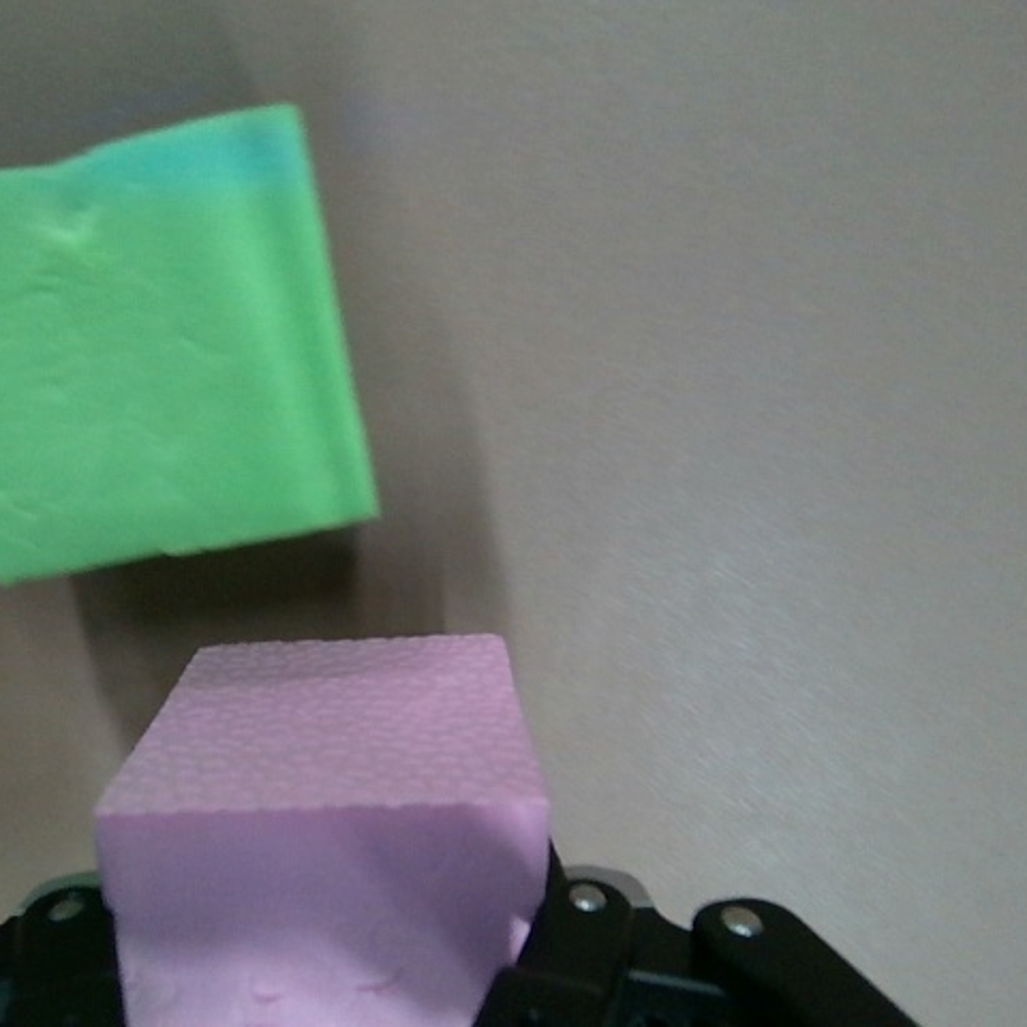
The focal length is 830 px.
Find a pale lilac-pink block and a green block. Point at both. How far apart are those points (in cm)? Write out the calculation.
Pale lilac-pink block: pixel (322, 829), depth ≈ 10.4 cm
Green block: pixel (131, 304), depth ≈ 11.6 cm
Gap across the image ≈ 7.5 cm
Depth gap = 11.6 - 10.4 = 1.2 cm
Straight-line distance = √(gap across the image² + depth gap²) = √(7.5² + 1.2²) = 7.6 cm
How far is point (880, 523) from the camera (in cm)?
18.0
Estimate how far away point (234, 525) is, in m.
0.122
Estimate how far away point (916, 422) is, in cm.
17.5
